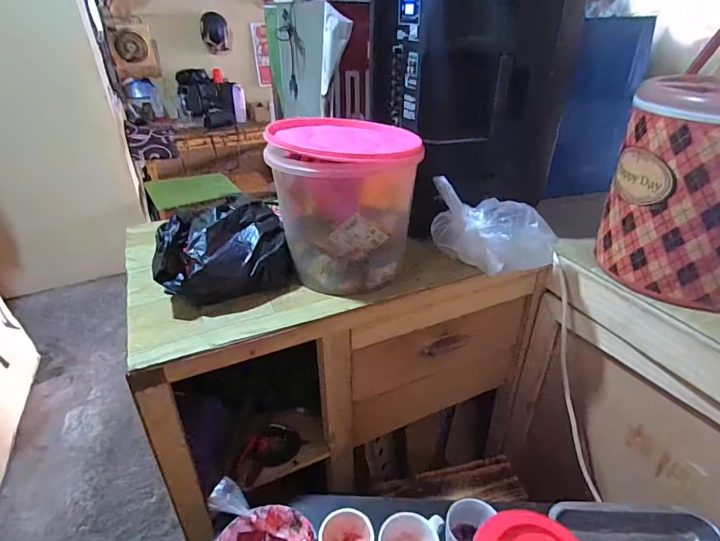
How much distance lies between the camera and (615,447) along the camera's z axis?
86.7cm

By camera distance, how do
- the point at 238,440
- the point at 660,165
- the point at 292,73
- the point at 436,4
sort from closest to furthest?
1. the point at 660,165
2. the point at 436,4
3. the point at 238,440
4. the point at 292,73

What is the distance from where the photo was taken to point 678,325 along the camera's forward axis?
682 millimetres

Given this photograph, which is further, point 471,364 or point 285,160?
point 471,364

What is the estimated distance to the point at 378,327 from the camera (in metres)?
0.774

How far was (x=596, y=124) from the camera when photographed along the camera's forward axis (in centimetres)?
112.9

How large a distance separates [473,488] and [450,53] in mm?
825

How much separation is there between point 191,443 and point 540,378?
2.501ft

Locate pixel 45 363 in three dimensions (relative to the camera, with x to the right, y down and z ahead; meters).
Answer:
(-1.692, 0.501, 2.328)

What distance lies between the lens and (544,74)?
31.06 inches

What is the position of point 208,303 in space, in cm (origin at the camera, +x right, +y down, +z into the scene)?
(-24.5, 5.4, 70.0)

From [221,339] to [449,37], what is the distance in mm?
640

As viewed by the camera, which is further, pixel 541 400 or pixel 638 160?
pixel 541 400

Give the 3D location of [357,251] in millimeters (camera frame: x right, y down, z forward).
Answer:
(-4, -30, 710)

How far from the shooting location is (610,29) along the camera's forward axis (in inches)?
39.88

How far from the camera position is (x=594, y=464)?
0.918 meters

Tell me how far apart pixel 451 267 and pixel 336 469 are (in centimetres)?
46.9

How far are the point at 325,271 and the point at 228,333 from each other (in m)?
0.184

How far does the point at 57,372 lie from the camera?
2263mm

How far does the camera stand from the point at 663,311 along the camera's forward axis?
0.708 meters

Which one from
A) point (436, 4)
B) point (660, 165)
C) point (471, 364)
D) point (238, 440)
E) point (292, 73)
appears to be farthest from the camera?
point (292, 73)

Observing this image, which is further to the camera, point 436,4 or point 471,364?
point 471,364

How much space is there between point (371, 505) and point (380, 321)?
0.994ft
